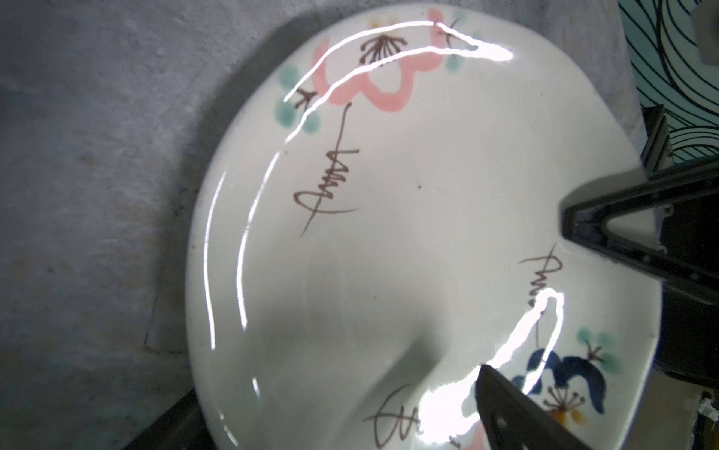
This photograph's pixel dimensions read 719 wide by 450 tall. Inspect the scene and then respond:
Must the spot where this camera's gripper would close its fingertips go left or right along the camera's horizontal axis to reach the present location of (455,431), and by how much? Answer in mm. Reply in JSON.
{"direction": "right", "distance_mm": 44}

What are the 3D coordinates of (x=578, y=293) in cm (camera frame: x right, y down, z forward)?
(11.4, 3.0, 12.8)

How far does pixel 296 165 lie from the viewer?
9.1cm

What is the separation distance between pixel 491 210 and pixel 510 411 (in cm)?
7.6

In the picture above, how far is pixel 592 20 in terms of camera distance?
0.806ft

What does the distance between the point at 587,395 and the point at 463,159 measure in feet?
0.420

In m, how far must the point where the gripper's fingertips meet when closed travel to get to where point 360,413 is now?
0.016

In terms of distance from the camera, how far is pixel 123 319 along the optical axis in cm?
8.3

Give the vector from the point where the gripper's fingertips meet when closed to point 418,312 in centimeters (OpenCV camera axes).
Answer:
(2.8, -1.8, 1.5)

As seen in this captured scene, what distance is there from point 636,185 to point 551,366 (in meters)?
0.091

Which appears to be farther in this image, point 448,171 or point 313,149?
point 448,171

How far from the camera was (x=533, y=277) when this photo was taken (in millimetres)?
124

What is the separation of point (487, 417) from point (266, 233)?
0.096 meters

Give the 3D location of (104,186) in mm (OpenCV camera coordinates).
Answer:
(-80, -13, 80)

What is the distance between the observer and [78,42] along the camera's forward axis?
77 mm

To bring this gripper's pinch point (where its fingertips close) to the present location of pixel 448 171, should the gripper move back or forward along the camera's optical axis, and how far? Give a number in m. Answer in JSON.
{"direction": "forward", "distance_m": 0.021}

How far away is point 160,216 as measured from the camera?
8.7cm

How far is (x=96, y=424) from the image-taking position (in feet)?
0.261

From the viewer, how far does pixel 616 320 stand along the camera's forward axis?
0.129 metres

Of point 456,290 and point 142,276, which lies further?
point 456,290

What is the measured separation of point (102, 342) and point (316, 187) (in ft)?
0.274

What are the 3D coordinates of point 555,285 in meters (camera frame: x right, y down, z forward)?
(0.101, 0.025, 0.126)

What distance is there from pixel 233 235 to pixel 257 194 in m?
0.015

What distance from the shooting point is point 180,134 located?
0.089 meters

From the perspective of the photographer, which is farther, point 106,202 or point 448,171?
point 448,171
